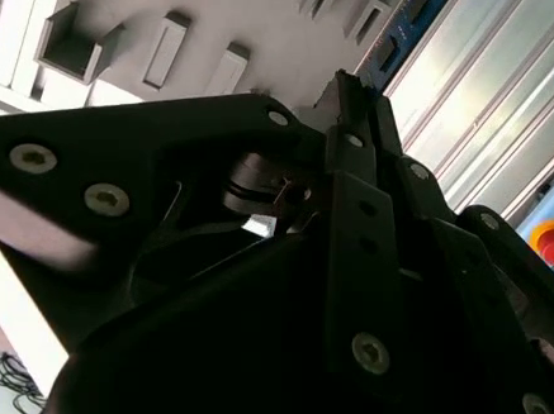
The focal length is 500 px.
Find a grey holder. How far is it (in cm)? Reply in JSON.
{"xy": [77, 57], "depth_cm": 35.0}
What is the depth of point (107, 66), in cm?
36.4
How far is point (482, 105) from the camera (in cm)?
39.5
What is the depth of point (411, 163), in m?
0.136
